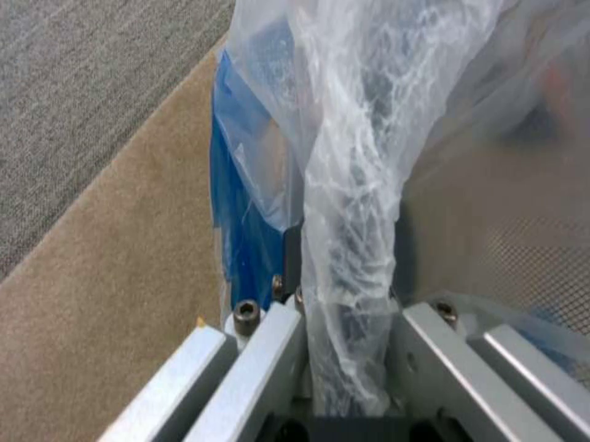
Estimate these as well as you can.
1. Of the spot at pixel (88, 131) and the spot at pixel (194, 287), which lies nearer to the camera?
The spot at pixel (194, 287)
2. Which of the spot at pixel (58, 204) and the spot at pixel (110, 88) is the camera farther from?
The spot at pixel (110, 88)
3. Check if the spot at pixel (208, 263) is closer to camera than the spot at pixel (70, 28). Yes or no?
Yes
4. How far is it from the spot at pixel (208, 263) over to the spot at pixel (58, 204)?
22.2 centimetres
5. Work out how far the spot at pixel (143, 162) is from the camera's viewpoint.
44.1 centimetres
6. Say how far the spot at pixel (110, 88) is from the spot at pixel (70, 28).
13.5 centimetres
